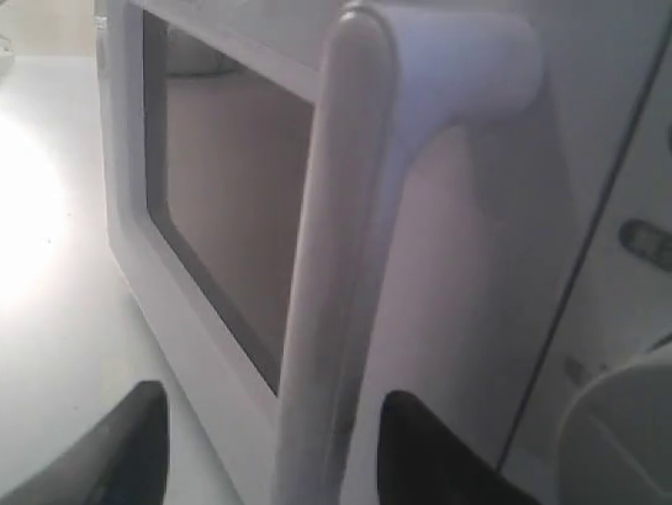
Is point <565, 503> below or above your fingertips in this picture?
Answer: Below.
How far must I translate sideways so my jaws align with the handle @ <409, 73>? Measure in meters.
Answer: Right by 0.018 meters.
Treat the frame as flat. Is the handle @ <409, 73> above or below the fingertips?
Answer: Above.
